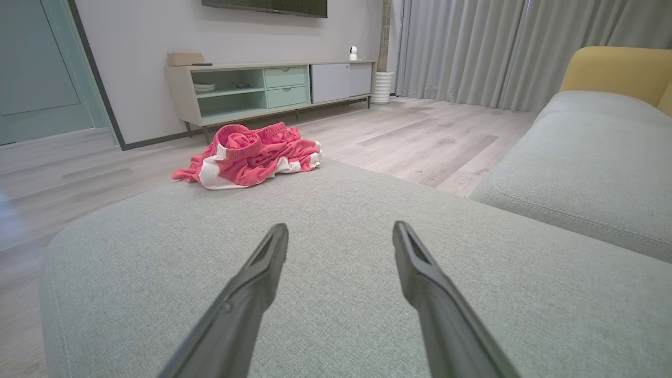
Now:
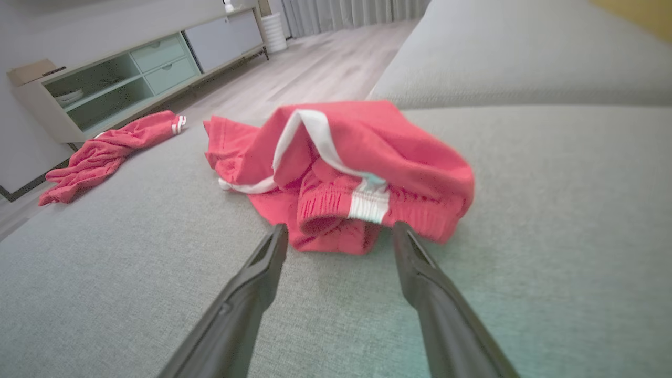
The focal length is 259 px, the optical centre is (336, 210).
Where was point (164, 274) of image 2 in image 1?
[298, 307]
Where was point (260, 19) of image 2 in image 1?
[375, 73]
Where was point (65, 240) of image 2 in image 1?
[201, 226]
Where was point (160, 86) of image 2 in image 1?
[275, 102]
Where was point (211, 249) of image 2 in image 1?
[347, 301]
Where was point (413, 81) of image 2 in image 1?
[537, 188]
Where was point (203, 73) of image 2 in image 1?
[312, 103]
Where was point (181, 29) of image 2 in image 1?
[310, 63]
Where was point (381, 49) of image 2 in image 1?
[479, 130]
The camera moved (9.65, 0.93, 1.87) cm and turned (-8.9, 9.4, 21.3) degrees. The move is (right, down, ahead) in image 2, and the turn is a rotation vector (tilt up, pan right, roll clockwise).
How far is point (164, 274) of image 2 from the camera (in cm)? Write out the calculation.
Match in image 1: (298, 307)
Lens distortion: small
With the camera's turn undone = (298, 307) rotated by (8.9, -9.4, -21.3) degrees = (287, 281)
Shift in x = 287 - 164 = 123 px
Pixels from centre = 287 - 336 = -49 px
Depth = (focal length * move right - pixels from centre * move ahead) / shift = (259 * 9.65 - (-49) * 1.87) / 123 = (2499.35 - (-91.63)) / 123 = 2590.98 / 123 = 21.1 cm
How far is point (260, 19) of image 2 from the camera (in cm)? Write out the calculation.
Match in image 1: (375, 73)
Lens distortion: small
With the camera's turn undone = (375, 73) rotated by (8.9, -9.4, -21.3) degrees = (269, 19)
Shift in x = 269 - 260 = 9 px, too small to triangulate
Depth ~ 258.3 cm
